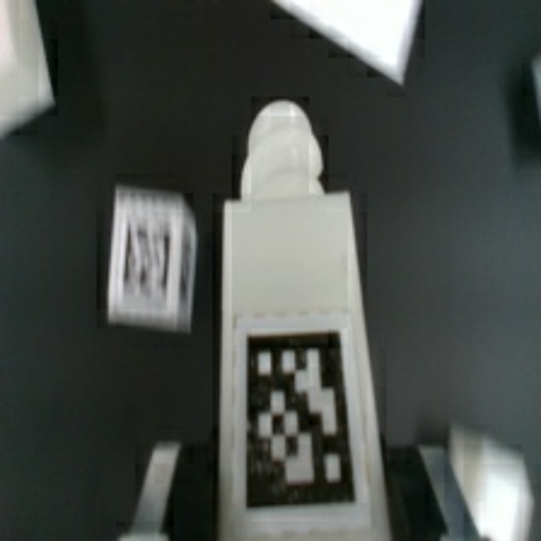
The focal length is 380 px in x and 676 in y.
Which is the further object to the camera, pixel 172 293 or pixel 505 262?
pixel 505 262

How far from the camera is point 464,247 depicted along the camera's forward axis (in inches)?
7.85

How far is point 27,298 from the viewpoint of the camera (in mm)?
199

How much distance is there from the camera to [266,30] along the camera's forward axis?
0.679 ft

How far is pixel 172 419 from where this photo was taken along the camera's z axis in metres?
0.195

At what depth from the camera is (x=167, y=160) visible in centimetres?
20.3

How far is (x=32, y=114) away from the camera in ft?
0.675

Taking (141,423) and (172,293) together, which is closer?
(172,293)

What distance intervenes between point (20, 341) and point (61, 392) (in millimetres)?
27

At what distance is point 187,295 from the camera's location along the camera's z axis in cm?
18.7

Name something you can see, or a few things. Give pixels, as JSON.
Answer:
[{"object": "tagged chair post", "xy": [291, 315]}]

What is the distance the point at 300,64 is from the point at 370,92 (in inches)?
1.52

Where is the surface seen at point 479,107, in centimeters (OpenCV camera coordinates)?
(10.9, -4.7, 20.4)

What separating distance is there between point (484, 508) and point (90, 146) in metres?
0.216

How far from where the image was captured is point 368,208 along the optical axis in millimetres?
201

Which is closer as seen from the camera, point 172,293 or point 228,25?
point 172,293

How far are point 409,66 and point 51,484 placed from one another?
22.2 cm

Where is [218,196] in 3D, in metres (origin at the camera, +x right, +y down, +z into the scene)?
(-0.029, -0.021, 0.202)
